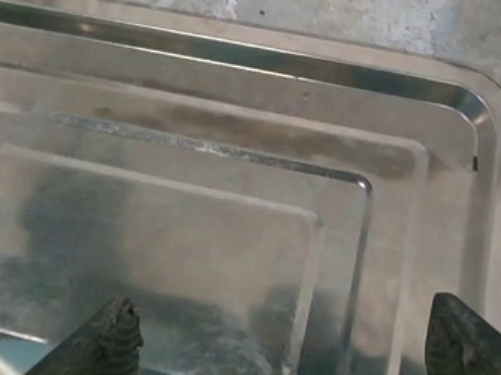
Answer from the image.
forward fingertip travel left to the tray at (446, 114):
19.5 centimetres
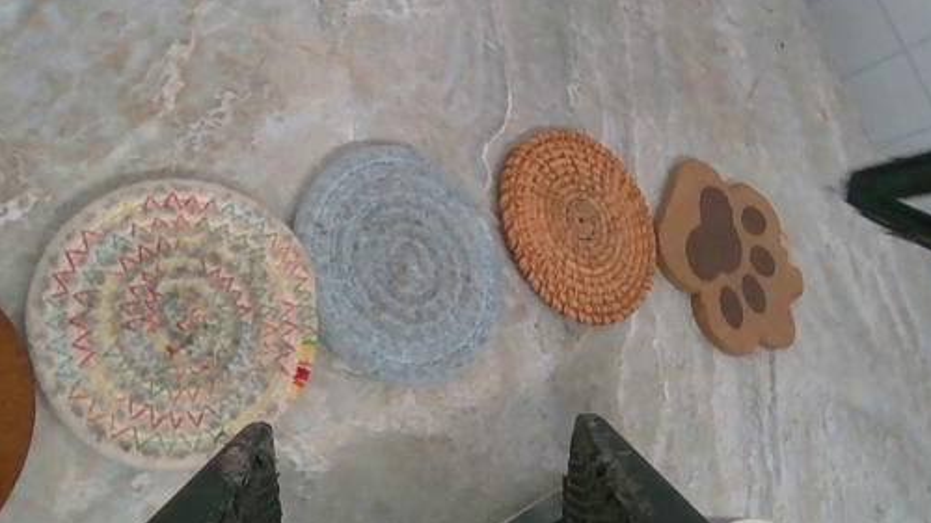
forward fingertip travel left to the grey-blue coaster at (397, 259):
20.6 centimetres
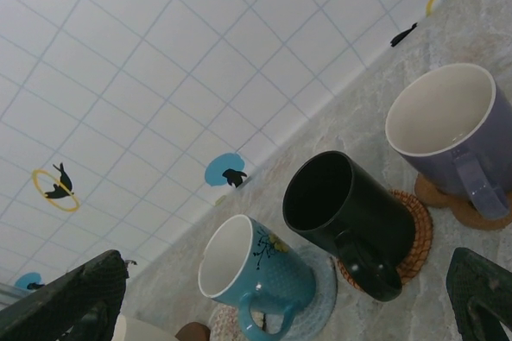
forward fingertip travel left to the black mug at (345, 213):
14.1 centimetres
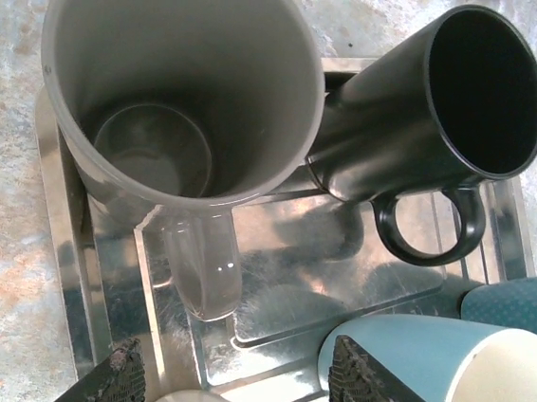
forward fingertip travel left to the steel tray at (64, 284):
8.5 centimetres
